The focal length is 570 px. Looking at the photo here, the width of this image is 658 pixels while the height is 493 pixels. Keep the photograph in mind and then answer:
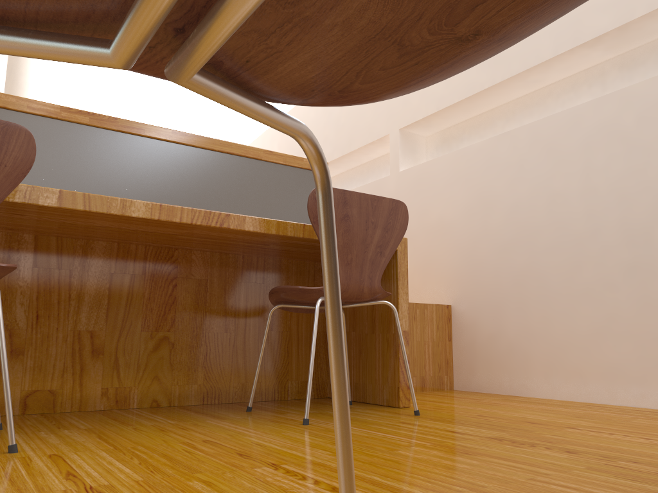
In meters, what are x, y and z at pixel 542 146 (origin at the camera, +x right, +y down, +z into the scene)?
(0.94, -0.44, 2.50)

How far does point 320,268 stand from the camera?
2410 mm

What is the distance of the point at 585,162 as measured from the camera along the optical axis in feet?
7.61

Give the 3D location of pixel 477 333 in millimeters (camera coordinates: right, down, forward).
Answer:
(703, 413, 2706)

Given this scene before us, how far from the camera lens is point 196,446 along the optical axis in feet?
4.02

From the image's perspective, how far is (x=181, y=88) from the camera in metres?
6.49

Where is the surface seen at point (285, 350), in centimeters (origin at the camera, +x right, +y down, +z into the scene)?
(-17, 42, 226)

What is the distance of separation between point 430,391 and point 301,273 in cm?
88

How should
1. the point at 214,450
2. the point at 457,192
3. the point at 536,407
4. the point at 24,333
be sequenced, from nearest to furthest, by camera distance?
the point at 214,450
the point at 24,333
the point at 536,407
the point at 457,192

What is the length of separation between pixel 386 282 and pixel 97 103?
20.3ft

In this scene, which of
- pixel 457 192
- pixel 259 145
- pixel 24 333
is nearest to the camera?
pixel 24 333

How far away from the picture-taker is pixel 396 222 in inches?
73.0

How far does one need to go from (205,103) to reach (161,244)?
4.93m

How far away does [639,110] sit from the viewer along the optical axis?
2.15 meters

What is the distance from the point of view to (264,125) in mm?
5172

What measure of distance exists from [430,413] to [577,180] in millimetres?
1176

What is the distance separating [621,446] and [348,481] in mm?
1098

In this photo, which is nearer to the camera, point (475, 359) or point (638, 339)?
point (638, 339)

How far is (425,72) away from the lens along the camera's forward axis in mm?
301

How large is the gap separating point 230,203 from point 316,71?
2019 mm

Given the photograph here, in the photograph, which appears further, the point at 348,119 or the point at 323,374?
the point at 348,119

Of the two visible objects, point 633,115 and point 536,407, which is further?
point 633,115

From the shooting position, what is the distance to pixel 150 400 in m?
1.95
